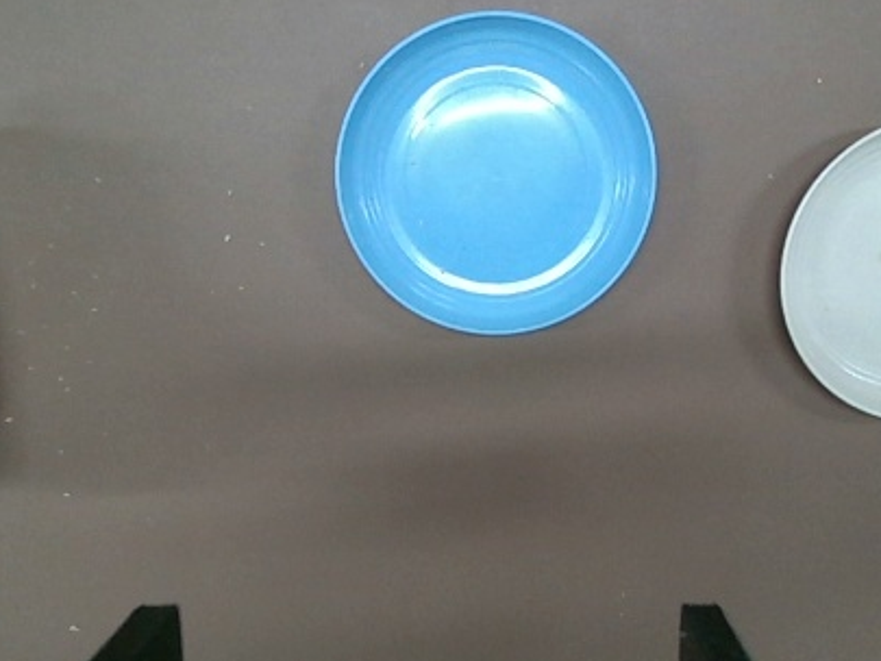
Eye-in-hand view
[INFO] the blue plate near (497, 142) offset from gripper (L/R): right 15 millimeters
[INFO] range to the blue plate: 537 millimeters
